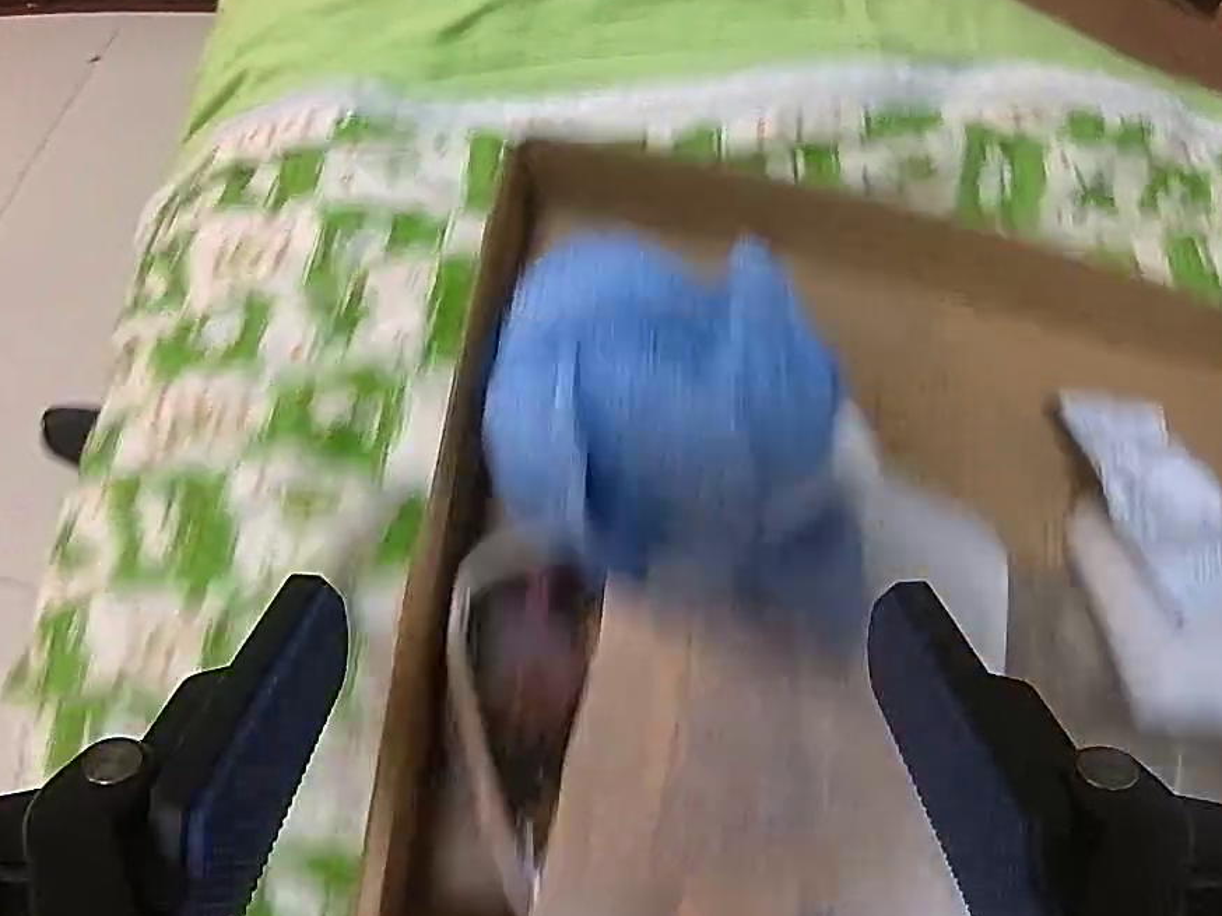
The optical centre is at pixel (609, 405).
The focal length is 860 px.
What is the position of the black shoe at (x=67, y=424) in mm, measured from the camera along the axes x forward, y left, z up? 671, 486, -38
